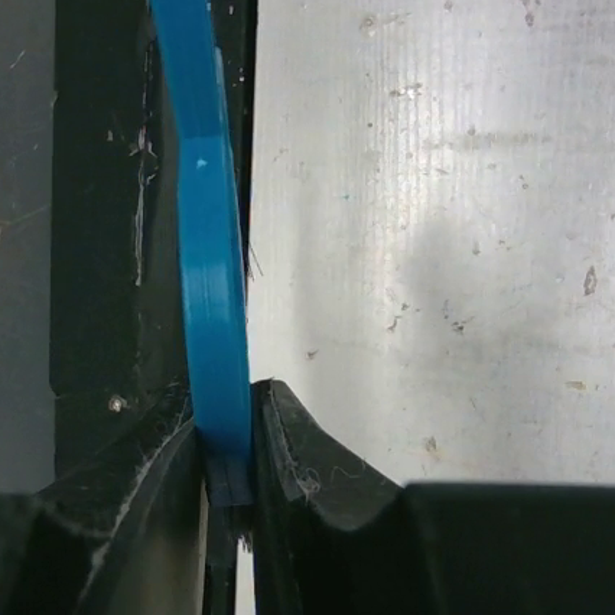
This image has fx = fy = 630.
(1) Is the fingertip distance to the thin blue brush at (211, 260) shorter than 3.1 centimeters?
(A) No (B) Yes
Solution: A
